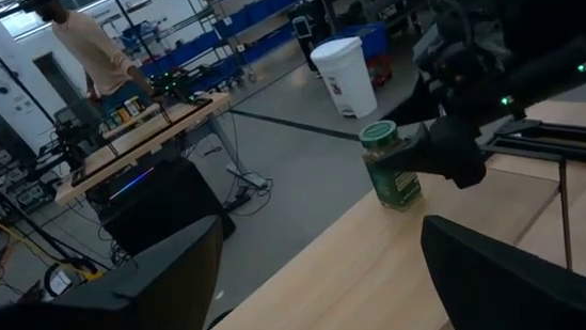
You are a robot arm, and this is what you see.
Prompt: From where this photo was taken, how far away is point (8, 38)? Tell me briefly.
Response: Point (8, 38) is at a depth of 440.1 cm.

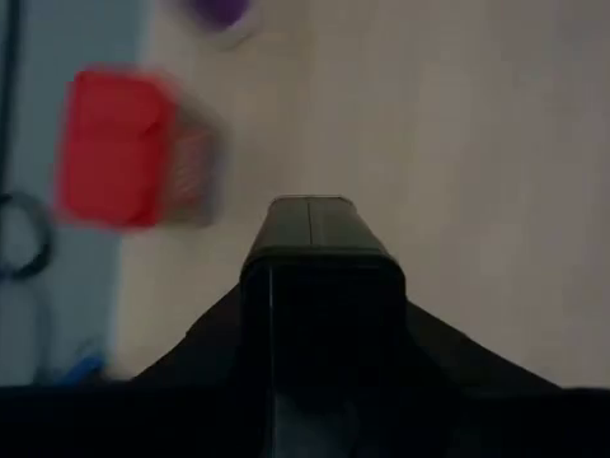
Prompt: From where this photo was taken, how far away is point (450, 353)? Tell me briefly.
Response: Point (450, 353) is at a depth of 7.0 cm.

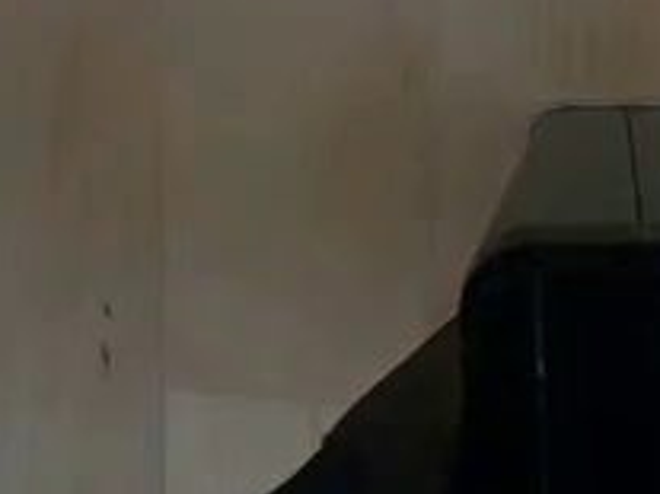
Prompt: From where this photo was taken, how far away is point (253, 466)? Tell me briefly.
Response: Point (253, 466) is at a depth of 18.4 cm.

